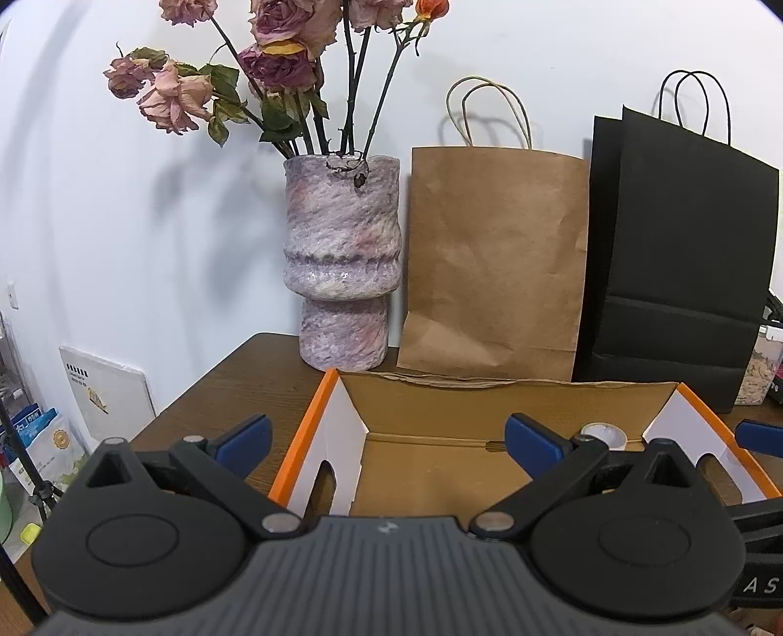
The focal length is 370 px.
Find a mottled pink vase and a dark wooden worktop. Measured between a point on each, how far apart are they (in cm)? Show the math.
Mottled pink vase: at (341, 264), depth ≈ 35.7 cm
Dark wooden worktop: at (235, 387), depth ≈ 38.2 cm
Offset across the image ≈ 18.1 cm
Depth offset = 38.2 - 35.7 = 2.5 cm
Distance = √(offset across the image² + depth offset²) = √(18.1² + 2.5²) = 18.3 cm
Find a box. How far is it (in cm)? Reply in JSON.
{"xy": [490, 406], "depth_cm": 29.1}
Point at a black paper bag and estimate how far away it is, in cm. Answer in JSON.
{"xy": [685, 260], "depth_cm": 28.9}
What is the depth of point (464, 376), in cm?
40.7
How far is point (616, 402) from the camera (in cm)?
27.9
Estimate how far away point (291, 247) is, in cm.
36.5
